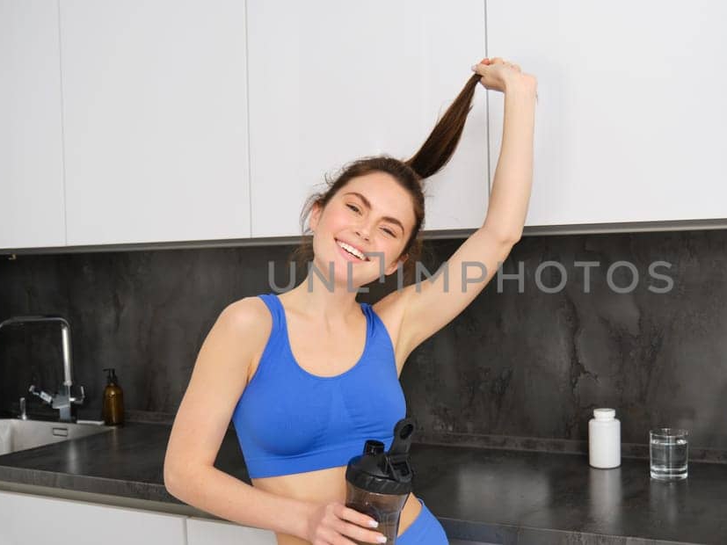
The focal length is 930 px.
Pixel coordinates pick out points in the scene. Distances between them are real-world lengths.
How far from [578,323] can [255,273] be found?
0.89 metres

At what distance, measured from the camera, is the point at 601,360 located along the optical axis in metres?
2.02

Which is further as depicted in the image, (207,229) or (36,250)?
(36,250)

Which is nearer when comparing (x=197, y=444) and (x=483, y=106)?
(x=197, y=444)

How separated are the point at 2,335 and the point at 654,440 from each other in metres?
2.14

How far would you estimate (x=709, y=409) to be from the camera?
1902mm

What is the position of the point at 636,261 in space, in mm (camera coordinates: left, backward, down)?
(-593, -1979, -24)

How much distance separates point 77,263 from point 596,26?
5.95ft

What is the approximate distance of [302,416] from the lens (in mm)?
1433

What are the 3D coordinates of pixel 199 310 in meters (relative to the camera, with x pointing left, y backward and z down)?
(0.44, -2.61, 0.10)

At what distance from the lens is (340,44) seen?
6.15ft

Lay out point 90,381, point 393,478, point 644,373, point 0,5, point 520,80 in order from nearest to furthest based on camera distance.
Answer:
point 393,478
point 520,80
point 644,373
point 0,5
point 90,381

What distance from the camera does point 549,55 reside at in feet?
5.43

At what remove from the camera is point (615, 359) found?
79.0 inches

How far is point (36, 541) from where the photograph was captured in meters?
2.13

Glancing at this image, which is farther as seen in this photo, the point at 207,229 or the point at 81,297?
the point at 81,297

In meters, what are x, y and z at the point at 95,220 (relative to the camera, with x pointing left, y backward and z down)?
(0.61, -2.23, -0.12)

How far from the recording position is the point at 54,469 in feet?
6.89

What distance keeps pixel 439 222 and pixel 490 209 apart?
0.18 m

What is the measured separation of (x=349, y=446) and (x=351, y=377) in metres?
0.11

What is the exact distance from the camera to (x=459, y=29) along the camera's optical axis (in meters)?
1.75

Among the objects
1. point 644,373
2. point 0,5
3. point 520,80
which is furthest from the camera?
point 0,5

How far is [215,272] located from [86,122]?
0.54m
